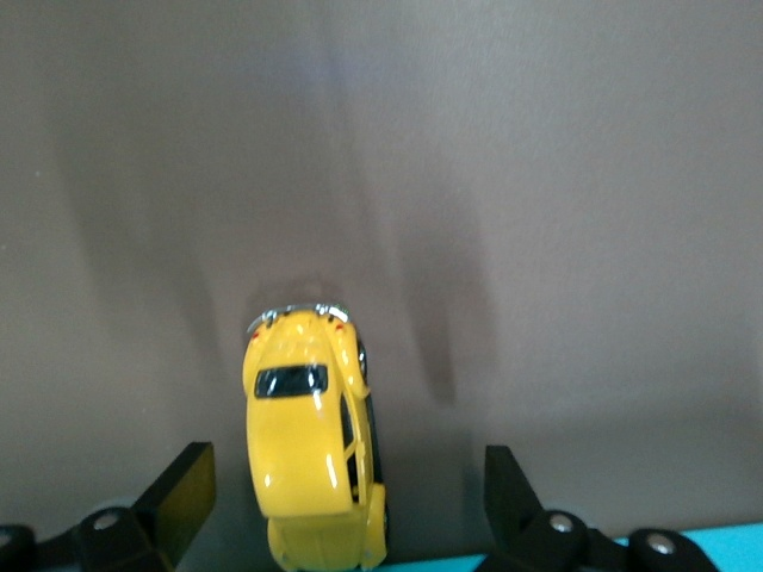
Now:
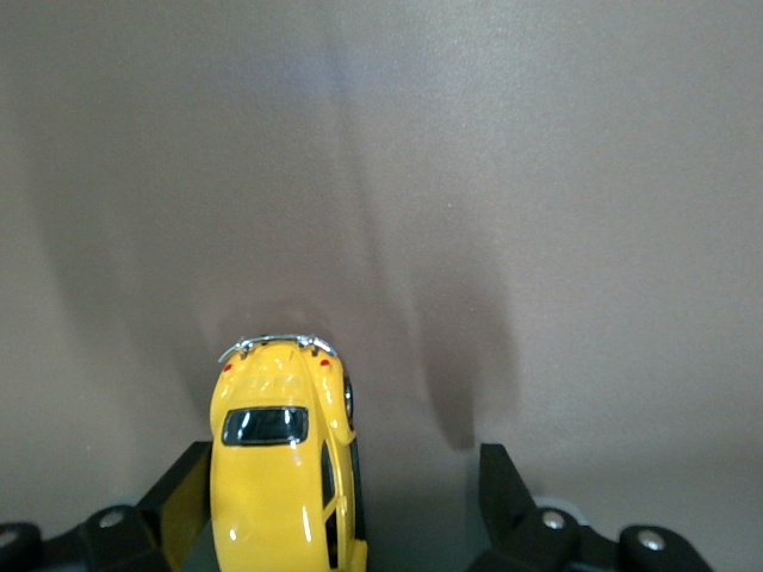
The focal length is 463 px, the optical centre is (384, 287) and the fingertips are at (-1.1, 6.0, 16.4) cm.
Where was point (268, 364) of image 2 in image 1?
[291, 330]
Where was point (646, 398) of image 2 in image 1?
[637, 359]
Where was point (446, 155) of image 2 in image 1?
[454, 145]
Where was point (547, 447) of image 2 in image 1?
[549, 404]
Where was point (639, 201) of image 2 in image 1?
[630, 183]
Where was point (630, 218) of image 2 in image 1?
[621, 198]
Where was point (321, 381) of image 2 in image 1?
[337, 343]
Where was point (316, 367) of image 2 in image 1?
[332, 332]
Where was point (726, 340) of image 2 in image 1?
[712, 306]
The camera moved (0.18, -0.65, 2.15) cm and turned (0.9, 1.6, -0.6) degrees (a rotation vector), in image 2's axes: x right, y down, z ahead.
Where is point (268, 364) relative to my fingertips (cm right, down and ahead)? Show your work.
Same point in image 1: (291, 330)
Lens distortion: small
With the camera's turn undone = (291, 330) rotated by (-0.9, -1.6, 0.6) degrees = (277, 337)
Parallax in y = 337 − 364 = -27 px
Pixels from centre = 337 − 287 = 50 px
Depth = (focal length × move down − pixels from centre × move ahead) / parallax = (463 × (-0.65) − 50 × 2.15) / (-27) = (-300.95 − 107.5) / (-27) = -408.45 / (-27) = 15.1 cm
Right of the camera = (x − centre x) × depth / focal length = (268 − 384) × 15.1 / 463 = -3.8 cm
Down from the camera = (y − centre y) × depth / focal length = (364 − 287) × 15.1 / 463 = 2.5 cm
From the fingertips = (right, down, depth) − fingertips = (-3.8, 2.5, 15.1) − (-1.1, 6.0, 16.4) = (-2.7, -3.5, -1.3) cm
If I closed now, would that point be between the fingertips? no
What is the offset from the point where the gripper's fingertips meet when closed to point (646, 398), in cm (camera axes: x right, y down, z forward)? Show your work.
Same point in image 1: (637, 359)
Lens distortion: small
With the camera's turn undone = (637, 359) rotated by (-0.9, -1.6, 0.6) degrees = (620, 368)
Parallax in y = 368 − 398 = -30 px
Pixels from centre = 368 − 287 = 81 px
Depth = (focal length × move down − pixels from centre × move ahead) / parallax = (463 × (-0.65) − 81 × 2.15) / (-30) = (-300.95 − 174.15) / (-30) = -475.1 / (-30) = 15.8 cm
Right of the camera ≈ 9.1 cm
Down from the camera ≈ 3.8 cm
From the fingertips = (right, down, depth) − fingertips = (9.1, 3.8, 15.8) − (-1.1, 6.0, 16.4) = (10.2, -2.2, -0.6) cm
If I closed now, would that point be between the fingertips? no
